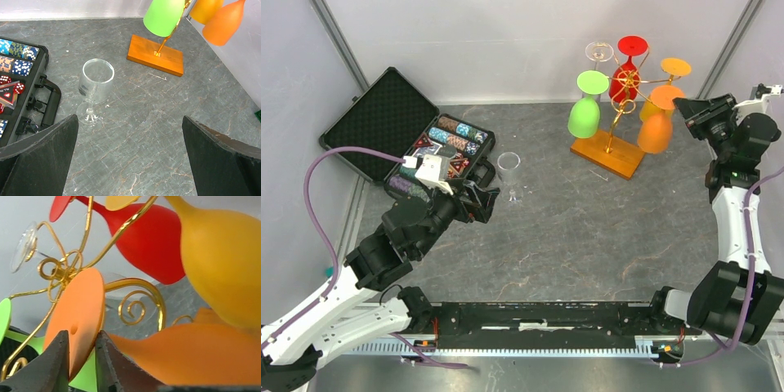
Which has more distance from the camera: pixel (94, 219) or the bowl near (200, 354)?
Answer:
pixel (94, 219)
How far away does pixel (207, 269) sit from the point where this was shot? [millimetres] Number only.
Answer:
223
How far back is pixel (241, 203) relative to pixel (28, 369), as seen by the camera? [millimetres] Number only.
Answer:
434
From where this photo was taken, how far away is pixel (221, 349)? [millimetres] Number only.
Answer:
202
